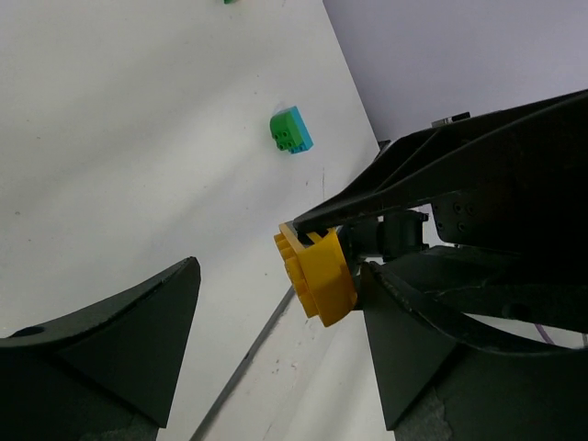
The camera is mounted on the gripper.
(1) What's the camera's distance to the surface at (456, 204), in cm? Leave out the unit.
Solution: 17.6
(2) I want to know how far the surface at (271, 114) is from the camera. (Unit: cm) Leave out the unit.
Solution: 51.9
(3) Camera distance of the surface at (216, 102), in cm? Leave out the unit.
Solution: 44.2
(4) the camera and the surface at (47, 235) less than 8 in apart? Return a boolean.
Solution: false
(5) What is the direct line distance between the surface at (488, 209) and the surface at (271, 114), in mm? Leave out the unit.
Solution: 407
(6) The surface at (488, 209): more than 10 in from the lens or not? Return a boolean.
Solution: false
